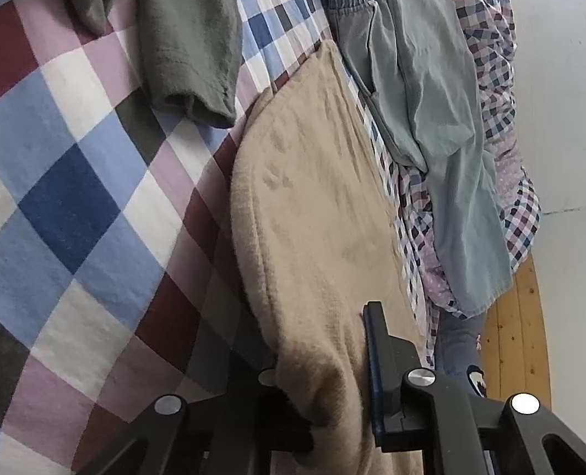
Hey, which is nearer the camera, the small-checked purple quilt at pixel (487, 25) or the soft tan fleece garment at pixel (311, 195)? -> the soft tan fleece garment
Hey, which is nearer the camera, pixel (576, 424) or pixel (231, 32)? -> pixel (231, 32)
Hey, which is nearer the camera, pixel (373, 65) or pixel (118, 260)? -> pixel (118, 260)
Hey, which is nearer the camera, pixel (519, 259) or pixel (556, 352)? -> pixel (519, 259)
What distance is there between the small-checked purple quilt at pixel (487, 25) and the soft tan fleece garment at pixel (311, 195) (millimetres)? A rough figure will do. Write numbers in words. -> six hundred seventy-three millimetres
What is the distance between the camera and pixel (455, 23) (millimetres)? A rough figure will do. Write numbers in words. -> five hundred twenty-one millimetres
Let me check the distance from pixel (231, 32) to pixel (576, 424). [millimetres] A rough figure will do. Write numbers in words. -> one thousand three hundred ninety-five millimetres
